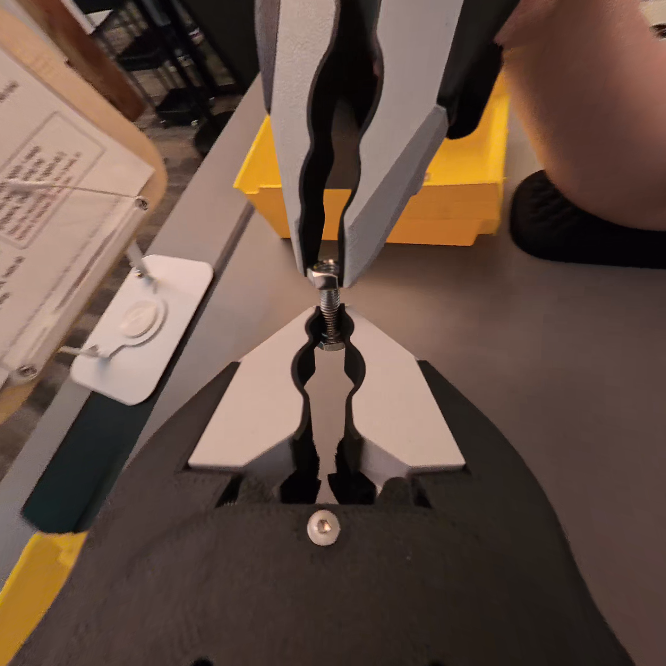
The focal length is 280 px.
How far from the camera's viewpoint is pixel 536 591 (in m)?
0.04

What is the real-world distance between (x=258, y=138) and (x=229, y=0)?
699 mm

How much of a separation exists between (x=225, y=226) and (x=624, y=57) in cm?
46.5

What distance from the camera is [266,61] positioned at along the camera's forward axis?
10.7 centimetres

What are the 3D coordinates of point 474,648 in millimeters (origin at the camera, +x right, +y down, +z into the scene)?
(19, 43, 38)

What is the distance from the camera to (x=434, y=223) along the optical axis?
1.013 ft

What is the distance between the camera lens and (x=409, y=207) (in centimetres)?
29.4

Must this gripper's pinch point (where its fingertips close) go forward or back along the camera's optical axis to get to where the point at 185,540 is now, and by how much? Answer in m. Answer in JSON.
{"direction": "back", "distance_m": 0.104}

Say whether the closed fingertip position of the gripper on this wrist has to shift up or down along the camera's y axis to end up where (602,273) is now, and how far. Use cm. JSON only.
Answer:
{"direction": "up", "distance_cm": 4.7}

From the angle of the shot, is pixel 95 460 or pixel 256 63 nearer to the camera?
pixel 95 460

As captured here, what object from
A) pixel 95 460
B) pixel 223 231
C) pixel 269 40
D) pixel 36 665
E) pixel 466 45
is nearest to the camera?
pixel 36 665

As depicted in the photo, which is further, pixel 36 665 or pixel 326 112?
pixel 326 112

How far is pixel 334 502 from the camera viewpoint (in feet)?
0.88

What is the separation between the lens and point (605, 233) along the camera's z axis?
0.28m

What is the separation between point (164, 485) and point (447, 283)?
330 mm

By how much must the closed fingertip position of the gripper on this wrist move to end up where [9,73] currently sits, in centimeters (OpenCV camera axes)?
(-26.8, -20.2, 8.0)

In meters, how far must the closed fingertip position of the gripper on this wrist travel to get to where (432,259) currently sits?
0.24

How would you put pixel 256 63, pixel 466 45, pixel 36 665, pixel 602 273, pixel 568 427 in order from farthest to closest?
pixel 256 63 → pixel 602 273 → pixel 568 427 → pixel 466 45 → pixel 36 665

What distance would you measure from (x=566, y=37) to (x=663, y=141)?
0.11 m

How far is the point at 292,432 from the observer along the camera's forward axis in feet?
0.23

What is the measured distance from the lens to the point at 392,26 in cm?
8.4

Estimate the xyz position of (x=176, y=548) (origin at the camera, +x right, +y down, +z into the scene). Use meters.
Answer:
(-0.027, 0.037, 0.048)

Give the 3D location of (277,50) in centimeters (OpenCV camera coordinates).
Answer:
(-2.1, -10.6, 10.5)

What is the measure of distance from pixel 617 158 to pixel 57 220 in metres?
0.49

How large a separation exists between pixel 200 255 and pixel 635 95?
19.75 inches

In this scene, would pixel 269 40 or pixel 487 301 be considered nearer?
pixel 269 40

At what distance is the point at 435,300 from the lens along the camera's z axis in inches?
12.73
